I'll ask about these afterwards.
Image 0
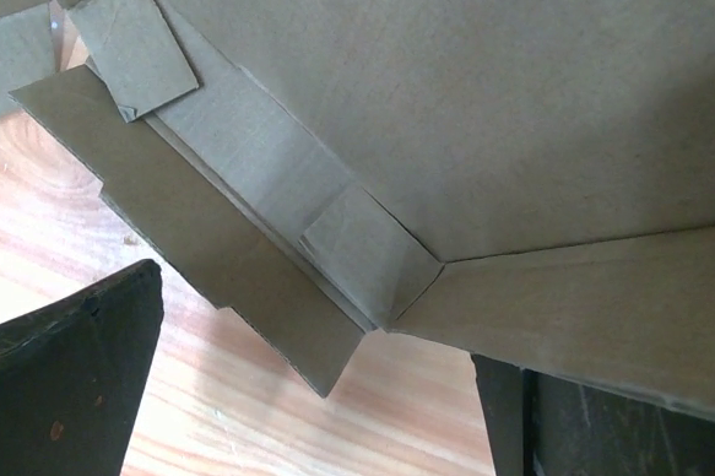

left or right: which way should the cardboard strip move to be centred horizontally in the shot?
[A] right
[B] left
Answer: A
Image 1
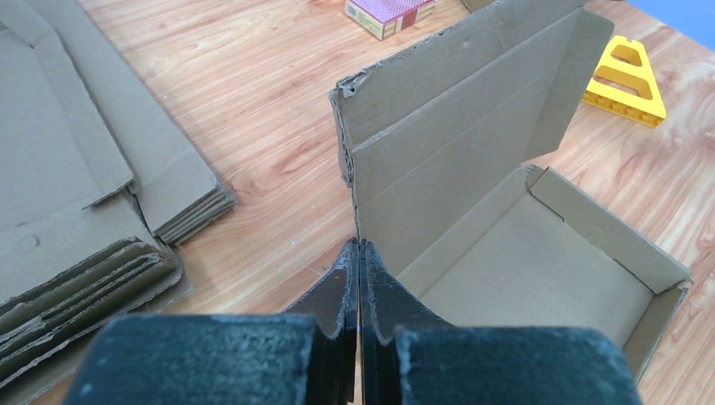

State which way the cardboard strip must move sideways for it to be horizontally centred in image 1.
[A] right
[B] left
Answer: B
